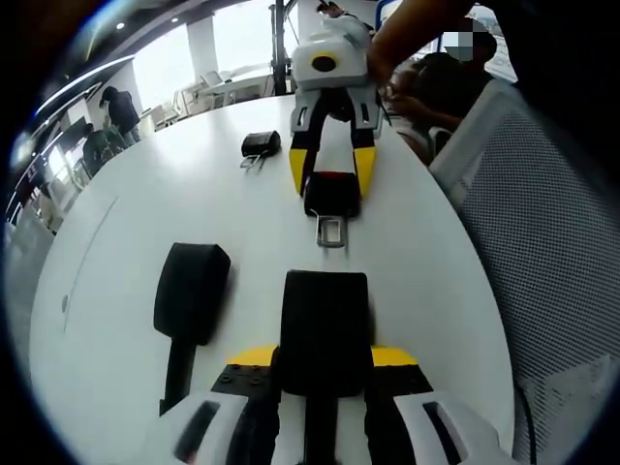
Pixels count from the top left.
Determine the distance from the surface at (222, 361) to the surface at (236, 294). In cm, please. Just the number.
5.3
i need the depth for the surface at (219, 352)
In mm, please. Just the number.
120
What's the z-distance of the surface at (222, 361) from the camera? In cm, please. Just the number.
11.6
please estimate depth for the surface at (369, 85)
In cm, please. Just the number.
16.9
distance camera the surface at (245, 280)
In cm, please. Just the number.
15.3
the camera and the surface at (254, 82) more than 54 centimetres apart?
yes
